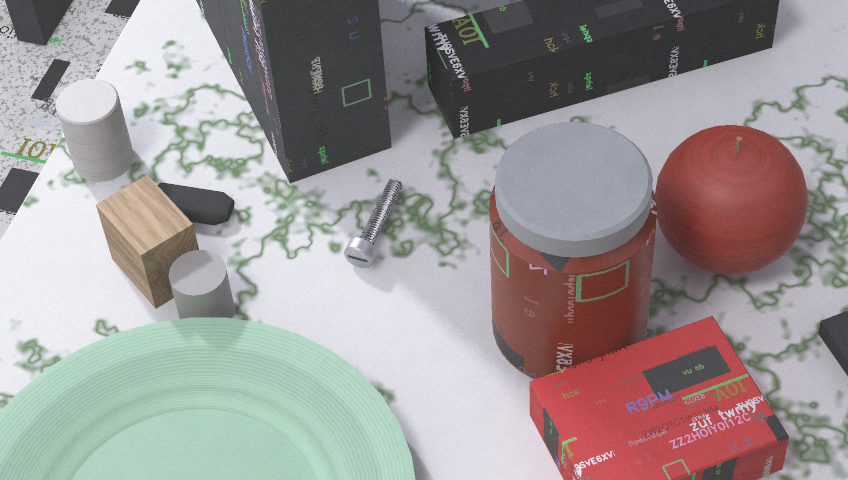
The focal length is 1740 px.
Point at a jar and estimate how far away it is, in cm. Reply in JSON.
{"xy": [570, 246], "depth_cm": 72.0}
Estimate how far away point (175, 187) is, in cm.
87.8
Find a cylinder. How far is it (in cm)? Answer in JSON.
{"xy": [95, 129], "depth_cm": 86.4}
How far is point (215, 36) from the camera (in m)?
0.95
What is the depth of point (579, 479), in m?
0.74
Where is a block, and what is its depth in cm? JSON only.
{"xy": [146, 236], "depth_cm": 81.6}
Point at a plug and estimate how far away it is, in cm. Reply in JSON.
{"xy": [200, 203], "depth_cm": 87.1}
